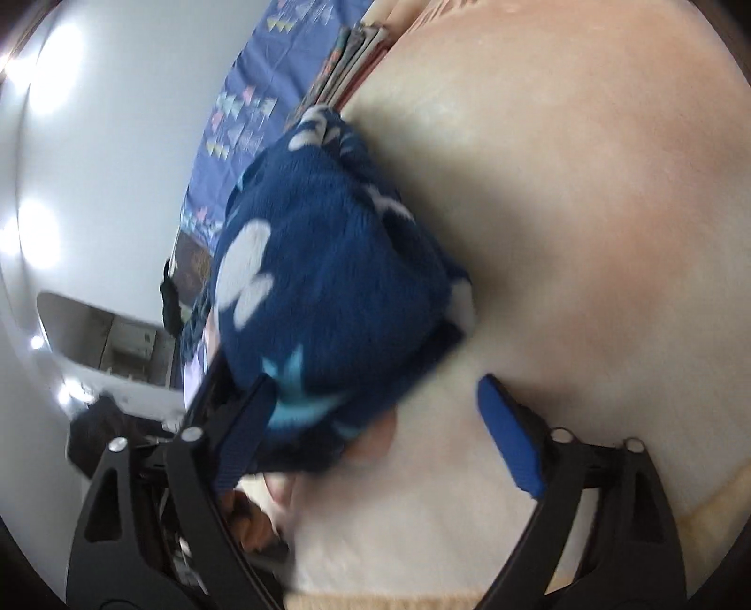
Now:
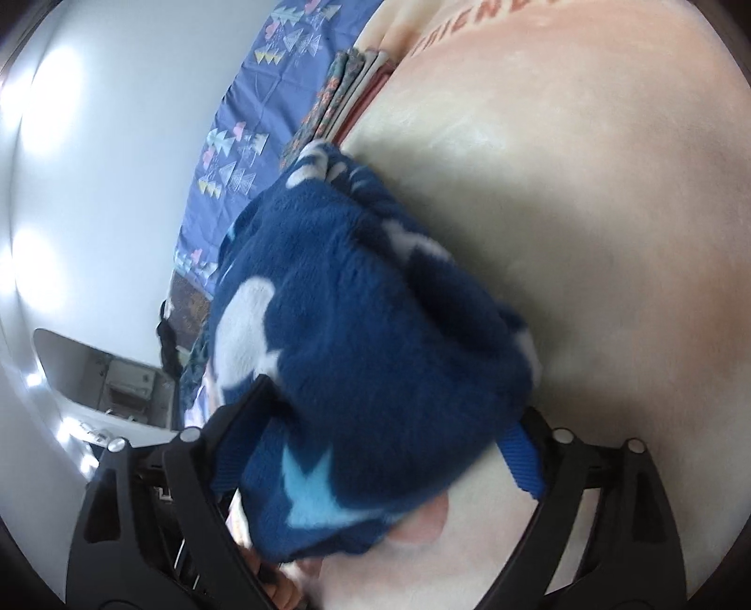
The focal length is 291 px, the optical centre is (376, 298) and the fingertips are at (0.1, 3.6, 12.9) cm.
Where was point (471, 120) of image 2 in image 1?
[441, 93]
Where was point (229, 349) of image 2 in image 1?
[228, 286]
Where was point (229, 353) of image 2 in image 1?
[228, 289]
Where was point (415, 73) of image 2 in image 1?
[406, 50]
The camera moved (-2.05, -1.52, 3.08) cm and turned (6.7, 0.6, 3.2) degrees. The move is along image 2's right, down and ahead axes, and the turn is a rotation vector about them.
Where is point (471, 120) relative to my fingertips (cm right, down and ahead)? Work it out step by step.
Same point in image 1: (441, 93)
Lens distortion: too large to triangulate
Estimated depth ≈ 13.7 cm
Right of the camera ≈ 5.4 cm
Down from the camera ≈ -10.2 cm
Offset = (right, down, depth) − fingertips = (5.4, -10.2, 13.7) − (0.1, 3.6, 12.9) = (5.3, -13.8, 0.8) cm
Between the fingers? no
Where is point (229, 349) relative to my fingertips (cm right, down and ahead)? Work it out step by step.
Same point in image 1: (228, 286)
Lens distortion: too large to triangulate
Estimated depth ≈ 13.1 cm
Right of the camera ≈ -7.4 cm
Down from the camera ≈ 2.6 cm
Offset = (right, down, depth) − fingertips = (-7.4, 2.6, 13.1) − (0.1, 3.6, 12.9) = (-7.5, -1.0, 0.2) cm
Between the fingers? no
